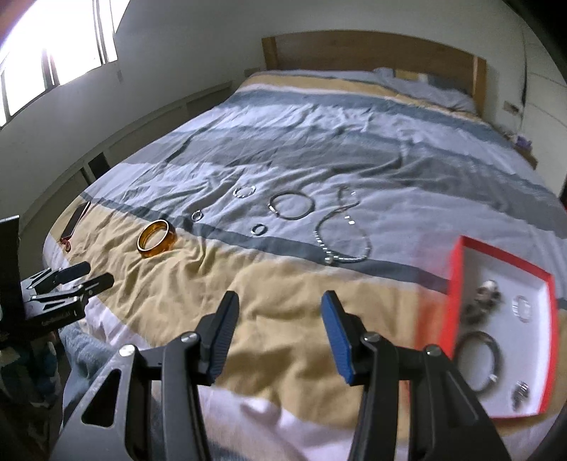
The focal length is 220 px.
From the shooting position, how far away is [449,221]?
0.263m

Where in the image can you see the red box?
(503,330)

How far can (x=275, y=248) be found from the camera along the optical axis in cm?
27.5

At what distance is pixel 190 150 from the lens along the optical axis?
57.2 cm

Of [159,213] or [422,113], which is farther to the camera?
[422,113]

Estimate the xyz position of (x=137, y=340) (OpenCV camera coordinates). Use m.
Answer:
(-0.169, 0.120, 0.196)

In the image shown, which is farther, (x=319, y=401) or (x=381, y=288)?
(x=381, y=288)

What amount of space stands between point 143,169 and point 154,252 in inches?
15.72

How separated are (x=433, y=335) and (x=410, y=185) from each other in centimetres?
26.7

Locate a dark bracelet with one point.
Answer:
[478,358]

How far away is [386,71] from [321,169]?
56.63 inches

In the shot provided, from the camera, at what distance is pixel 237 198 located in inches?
14.18

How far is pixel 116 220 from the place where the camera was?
38.2cm

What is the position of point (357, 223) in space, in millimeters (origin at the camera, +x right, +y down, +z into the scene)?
(106, -21, 287)

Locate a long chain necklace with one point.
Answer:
(342, 234)

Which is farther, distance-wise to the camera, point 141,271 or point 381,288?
point 141,271

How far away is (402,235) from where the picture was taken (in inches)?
10.27

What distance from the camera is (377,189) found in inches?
13.15

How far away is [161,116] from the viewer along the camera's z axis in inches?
48.90

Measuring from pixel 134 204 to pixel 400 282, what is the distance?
0.515 m
